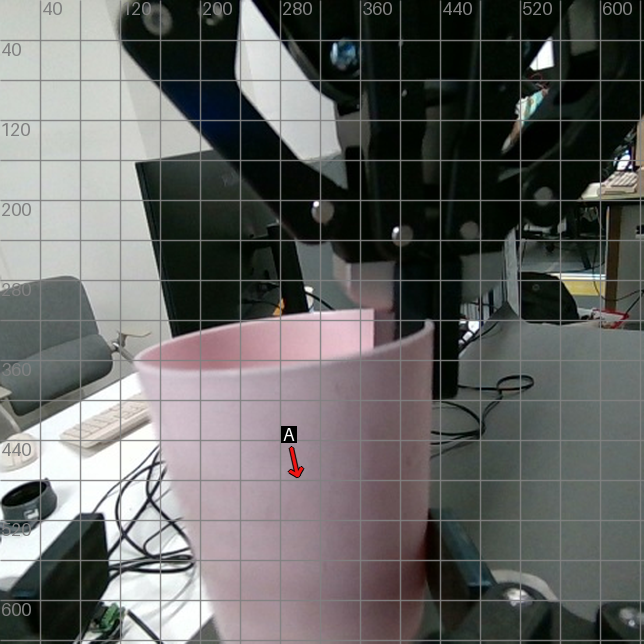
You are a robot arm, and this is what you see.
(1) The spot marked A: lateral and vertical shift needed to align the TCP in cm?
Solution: right: 1.0, up: 3.9
